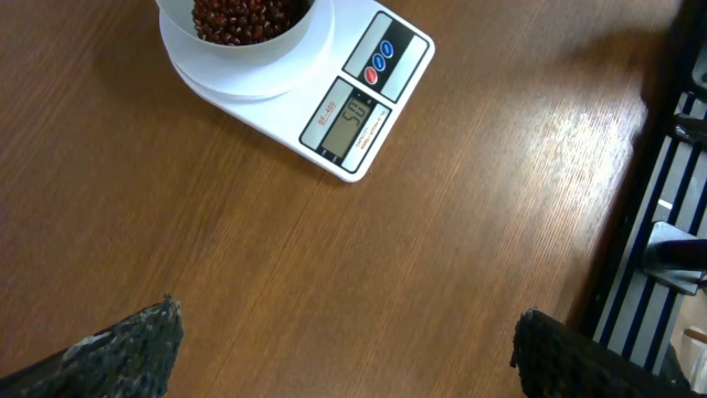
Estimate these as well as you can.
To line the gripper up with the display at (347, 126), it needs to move 0.6 cm to the left.
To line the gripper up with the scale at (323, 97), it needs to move 2.6 cm to the left.
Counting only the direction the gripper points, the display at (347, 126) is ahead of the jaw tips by 23.1 cm.
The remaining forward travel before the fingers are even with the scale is 24.0 cm.
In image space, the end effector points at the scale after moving up.
